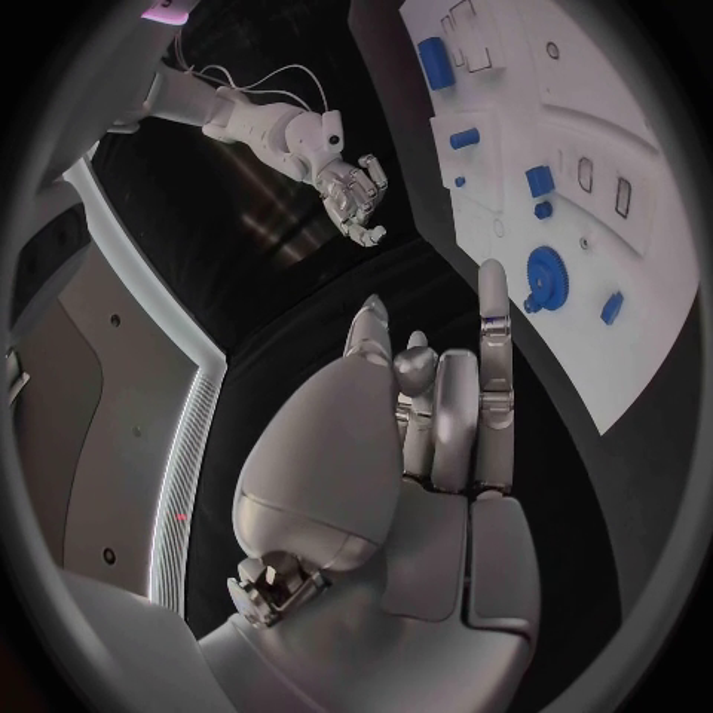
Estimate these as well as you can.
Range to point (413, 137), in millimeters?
About 338 millimeters from the camera.

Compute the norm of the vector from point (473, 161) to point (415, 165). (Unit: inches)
My estimate is 10.9 inches.

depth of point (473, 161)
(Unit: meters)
The depth is 0.196 meters.

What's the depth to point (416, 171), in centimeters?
Close to 42.1 centimeters.

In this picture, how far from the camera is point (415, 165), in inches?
The camera is 16.1 inches from point (415, 165).

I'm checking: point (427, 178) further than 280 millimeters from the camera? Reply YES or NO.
YES.

